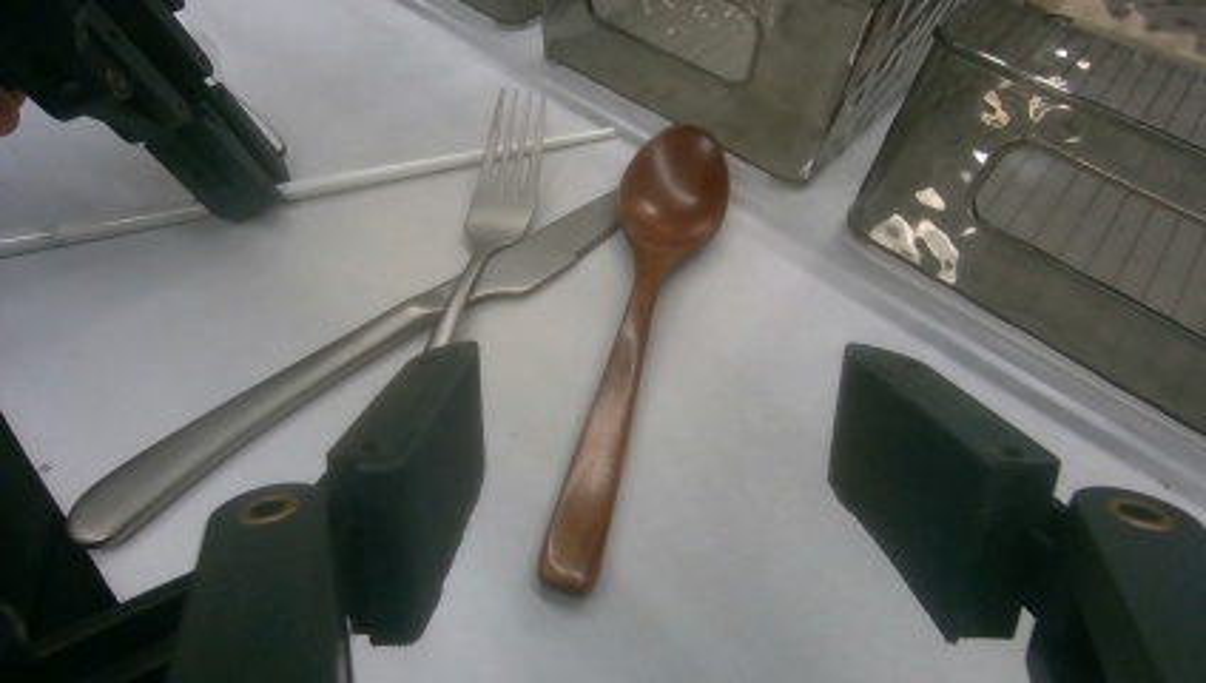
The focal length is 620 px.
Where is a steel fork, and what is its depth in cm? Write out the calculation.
Location: (507, 177)
Endpoints: (467, 218), (522, 233)
Size in the image = √((522 − 467)² + (233 − 218)²) = 57 px
Actual size ≈ 2.2 cm
Distance = focal length × actual size / size in the image = 620 × 2.2 / 57 = 23.9 cm
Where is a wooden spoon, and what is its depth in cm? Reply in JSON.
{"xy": [675, 177], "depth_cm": 22.7}
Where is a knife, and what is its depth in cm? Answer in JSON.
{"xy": [123, 502], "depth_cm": 16.1}
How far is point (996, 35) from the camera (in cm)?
34.0
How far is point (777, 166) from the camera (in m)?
0.252
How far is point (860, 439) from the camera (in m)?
0.093
